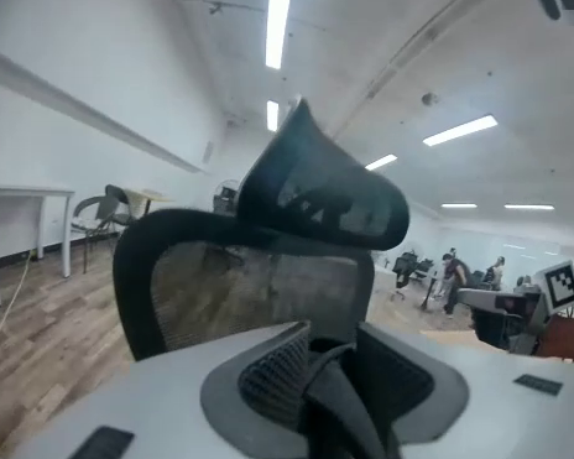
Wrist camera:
Of the spot at (290,139) and the spot at (366,248), which is a longer way from the camera?
Options: the spot at (366,248) | the spot at (290,139)
Answer: the spot at (366,248)
Does the spot at (330,145) lie farther from the camera than the spot at (281,135)?
Options: Yes | No
Answer: Yes
In this image, which is closer: the spot at (371,119) or the spot at (431,256)?
Options: the spot at (371,119) | the spot at (431,256)
Answer: the spot at (371,119)
What's the z-distance of the spot at (308,98) from the camera?
Options: 341.1 centimetres | 715.4 centimetres
Answer: 341.1 centimetres
